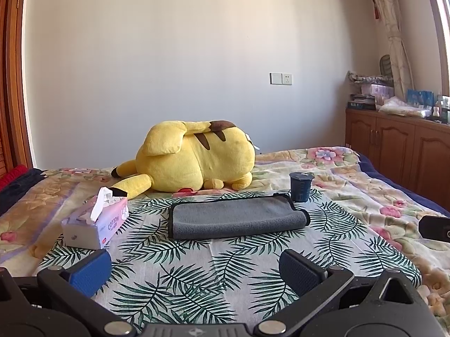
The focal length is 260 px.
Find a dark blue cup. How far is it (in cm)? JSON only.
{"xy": [300, 181], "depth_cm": 63.0}
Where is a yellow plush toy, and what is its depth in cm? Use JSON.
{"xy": [179, 155], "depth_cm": 77.9}
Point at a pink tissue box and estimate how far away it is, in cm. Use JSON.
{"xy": [82, 233], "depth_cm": 45.8}
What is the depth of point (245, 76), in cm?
168.9
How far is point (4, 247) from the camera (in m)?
0.454
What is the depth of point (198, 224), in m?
0.511
